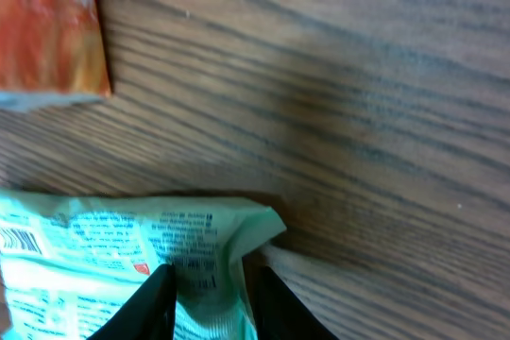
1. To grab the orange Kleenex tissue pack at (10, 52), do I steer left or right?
left
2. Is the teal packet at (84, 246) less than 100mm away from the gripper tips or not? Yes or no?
Yes
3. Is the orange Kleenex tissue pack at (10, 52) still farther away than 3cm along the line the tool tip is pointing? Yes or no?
No
